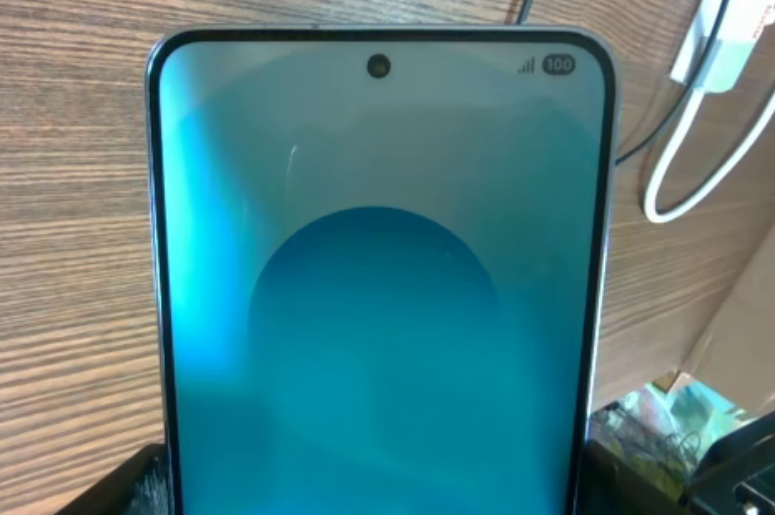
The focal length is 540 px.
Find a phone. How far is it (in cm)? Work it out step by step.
Location: (380, 158)
Edges: (158, 304), (597, 304)
Size in pixels = 597 - 158 = 439 px
True size: about 6.8 cm
Distance = focal length * true size / size in pixels = 540 * 6.8 / 439 = 8.4 cm
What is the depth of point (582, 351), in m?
0.085
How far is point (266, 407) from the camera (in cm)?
8.8
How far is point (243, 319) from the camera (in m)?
0.085
